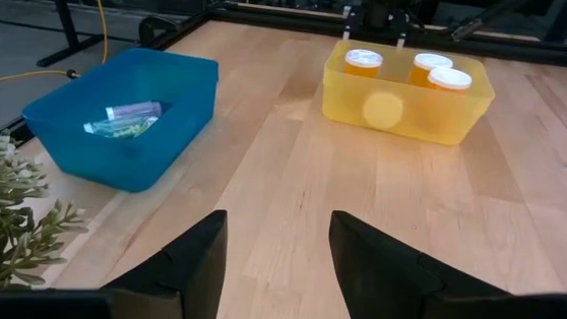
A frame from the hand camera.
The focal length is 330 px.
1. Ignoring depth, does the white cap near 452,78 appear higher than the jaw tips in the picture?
yes
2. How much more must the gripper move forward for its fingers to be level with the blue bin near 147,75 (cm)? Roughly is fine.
36
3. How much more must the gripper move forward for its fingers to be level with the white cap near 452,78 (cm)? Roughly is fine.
31
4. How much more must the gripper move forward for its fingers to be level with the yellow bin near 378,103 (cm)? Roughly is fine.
30
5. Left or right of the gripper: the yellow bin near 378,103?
right
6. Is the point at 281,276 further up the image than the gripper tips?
no
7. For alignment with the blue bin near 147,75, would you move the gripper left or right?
left
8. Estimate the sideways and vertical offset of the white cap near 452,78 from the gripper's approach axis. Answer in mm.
right 231, up 27
